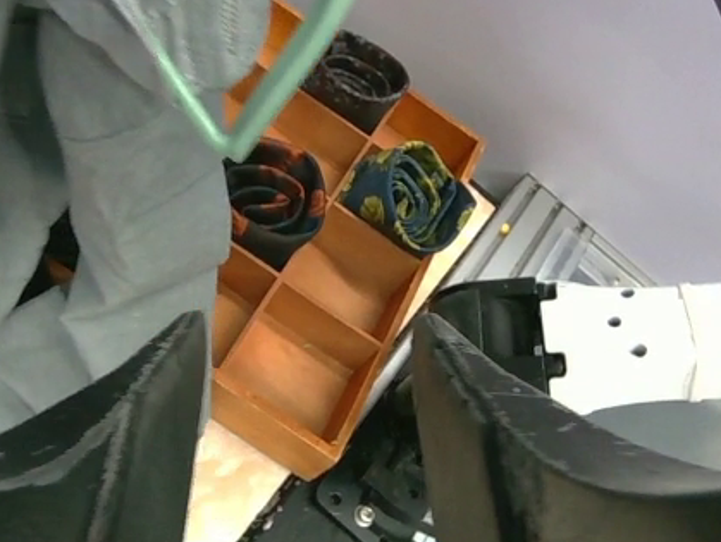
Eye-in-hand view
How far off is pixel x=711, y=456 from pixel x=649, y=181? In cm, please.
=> 24.9 cm.
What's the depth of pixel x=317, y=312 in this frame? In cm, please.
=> 46.1 cm.
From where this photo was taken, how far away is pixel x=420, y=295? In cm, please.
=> 56.1 cm.
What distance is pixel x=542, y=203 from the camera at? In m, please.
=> 0.693 m.
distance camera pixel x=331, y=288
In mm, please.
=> 521 mm.
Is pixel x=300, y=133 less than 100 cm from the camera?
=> Yep.
